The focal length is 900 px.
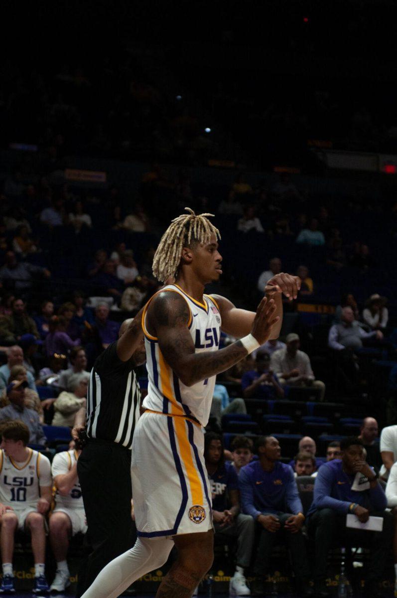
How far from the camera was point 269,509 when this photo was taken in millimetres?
8828

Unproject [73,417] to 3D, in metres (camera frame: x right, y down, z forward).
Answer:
(-1.41, 1.34, 10.17)

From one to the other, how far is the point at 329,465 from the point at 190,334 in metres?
4.79

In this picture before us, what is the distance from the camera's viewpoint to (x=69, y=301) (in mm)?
13438

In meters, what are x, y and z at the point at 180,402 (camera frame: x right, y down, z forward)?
(-0.09, 0.52, 4.47)

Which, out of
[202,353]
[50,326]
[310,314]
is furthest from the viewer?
[310,314]

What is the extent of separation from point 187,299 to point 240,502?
15.2 ft

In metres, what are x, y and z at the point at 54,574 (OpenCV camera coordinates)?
(-1.32, 2.53, 8.27)

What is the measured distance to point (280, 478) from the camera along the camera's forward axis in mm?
8836

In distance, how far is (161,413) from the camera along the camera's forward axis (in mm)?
4473

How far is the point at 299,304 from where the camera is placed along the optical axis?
15.4 m

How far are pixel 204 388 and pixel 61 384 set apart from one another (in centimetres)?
663

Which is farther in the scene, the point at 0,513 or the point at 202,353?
the point at 0,513

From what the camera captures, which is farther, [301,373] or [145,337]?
[301,373]

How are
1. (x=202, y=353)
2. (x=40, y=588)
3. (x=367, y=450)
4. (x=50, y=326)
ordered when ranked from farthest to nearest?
(x=50, y=326), (x=367, y=450), (x=40, y=588), (x=202, y=353)

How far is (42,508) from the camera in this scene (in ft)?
26.5

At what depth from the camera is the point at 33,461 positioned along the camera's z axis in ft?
26.9

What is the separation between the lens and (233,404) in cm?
1136

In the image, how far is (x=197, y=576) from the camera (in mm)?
4293

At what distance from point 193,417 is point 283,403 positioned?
7698 millimetres

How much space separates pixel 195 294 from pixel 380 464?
6.35 m

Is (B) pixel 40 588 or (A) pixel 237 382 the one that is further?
(A) pixel 237 382

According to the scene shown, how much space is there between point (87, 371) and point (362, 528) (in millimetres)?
4138
